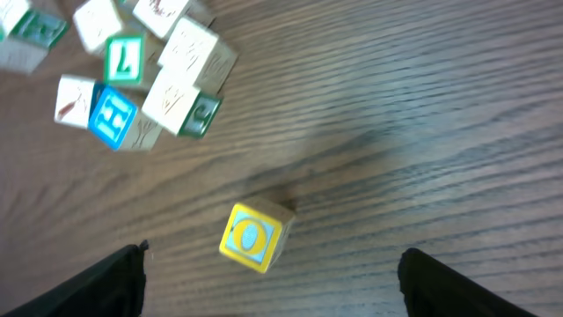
Does the hand show up to the right of the pale wooden cube at (198,55) in the frame? Answer yes or no. Yes.
is the gripper's straight-ahead path within 4.5 cm of the yellow cube at (260,220)? Answer yes or no. Yes.
Image-space vertical direction needed to move the pale wooden cube at (198,55) onto the yellow cube at (260,220): up or down? down
